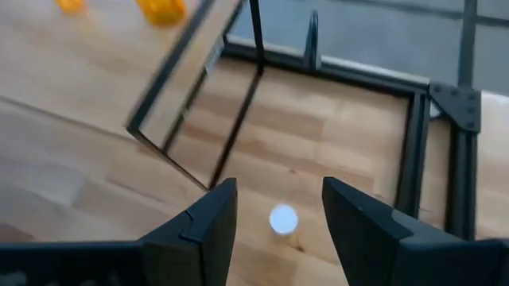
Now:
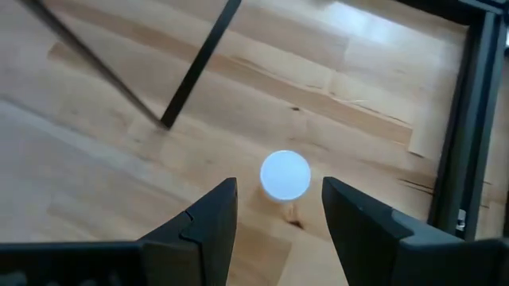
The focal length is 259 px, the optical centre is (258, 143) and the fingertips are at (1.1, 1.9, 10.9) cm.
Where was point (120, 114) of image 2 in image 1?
[182, 186]
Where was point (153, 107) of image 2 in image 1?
[202, 180]
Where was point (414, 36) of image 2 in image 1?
[372, 111]
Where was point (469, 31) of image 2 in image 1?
[408, 104]
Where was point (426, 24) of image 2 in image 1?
[379, 101]
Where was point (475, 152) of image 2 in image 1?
[413, 190]
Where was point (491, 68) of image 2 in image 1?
[420, 132]
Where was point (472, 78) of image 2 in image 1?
[409, 139]
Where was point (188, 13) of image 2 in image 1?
[218, 114]
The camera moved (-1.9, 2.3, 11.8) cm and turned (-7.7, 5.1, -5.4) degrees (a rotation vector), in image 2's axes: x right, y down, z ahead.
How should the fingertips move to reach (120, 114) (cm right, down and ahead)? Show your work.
Match in image 1: (182, 186)
Lens distortion: small
Corrected for the turn = (182, 186) rotated by (7.7, -5.1, 5.4) degrees = (155, 143)
Parallax in x = 155 − 120 = 35 px
Pixels from centre = 155 − 258 = -103 px
Depth = (focal length × move right − pixels from centre × move ahead) ÷ parallax = (259 × (-1.9) − (-103) × 11.8) ÷ 35 = (-492.1 − (-1215.4)) ÷ 35 = 723.3 ÷ 35 = 20.7 cm
Right of the camera ≈ -11.2 cm
Down from the camera ≈ -2.3 cm
Offset = (right, down, depth) − fingertips = (-11.2, -2.3, 20.7) − (1.1, 1.9, 10.9) = (-12.3, -4.2, 9.8) cm
Between the fingers? no
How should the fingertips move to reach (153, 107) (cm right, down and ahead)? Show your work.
Match in image 1: (202, 180)
Lens distortion: small
Corrected for the turn = (202, 180) rotated by (7.7, -5.1, 5.4) degrees = (176, 139)
Parallax in y = 139 − 107 = 32 px
Pixels from centre = 139 − 143 = -4 px
Depth = (focal length × move down − pixels from centre × move ahead) ÷ parallax = (259 × 2.3 − (-4) × 11.8) ÷ 32 = (595.7 − (-47.2)) ÷ 32 = 642.9 ÷ 32 = 20.1 cm
Right of the camera = (x − centre x) × depth ÷ focal length = (153 − 258) × 20.1 ÷ 259 = -8.1 cm
Down from the camera = (y − centre y) × depth ÷ focal length = (107 − 143) × 20.1 ÷ 259 = -2.8 cm
Offset = (right, down, depth) − fingertips = (-8.1, -2.8, 20.1) − (1.1, 1.9, 10.9) = (-9.2, -4.7, 9.2) cm
Between the fingers? no
